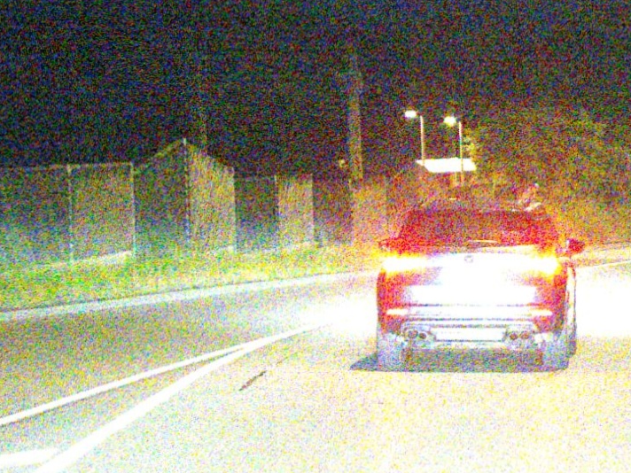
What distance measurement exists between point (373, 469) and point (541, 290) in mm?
8962

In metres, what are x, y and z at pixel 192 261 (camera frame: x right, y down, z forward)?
(-2.14, 0.44, 53.10)

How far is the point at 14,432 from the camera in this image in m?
21.2

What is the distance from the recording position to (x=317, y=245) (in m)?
65.5

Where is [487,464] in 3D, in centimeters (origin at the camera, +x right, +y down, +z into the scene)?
(106, 139, 1859)

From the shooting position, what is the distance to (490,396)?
25205 mm

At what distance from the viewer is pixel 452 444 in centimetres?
2032

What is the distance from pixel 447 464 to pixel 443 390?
7.13 m

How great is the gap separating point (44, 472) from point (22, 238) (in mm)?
26485

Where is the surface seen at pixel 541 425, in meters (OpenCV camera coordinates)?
(1.63, 1.36, 21.94)

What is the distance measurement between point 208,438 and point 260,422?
1678mm

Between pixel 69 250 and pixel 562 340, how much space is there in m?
20.9

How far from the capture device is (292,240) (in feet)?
206

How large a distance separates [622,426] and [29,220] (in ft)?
78.3

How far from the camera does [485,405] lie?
24103 millimetres

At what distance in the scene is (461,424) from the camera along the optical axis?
22.0 m

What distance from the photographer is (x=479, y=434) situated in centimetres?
2114

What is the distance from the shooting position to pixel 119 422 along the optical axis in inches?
873
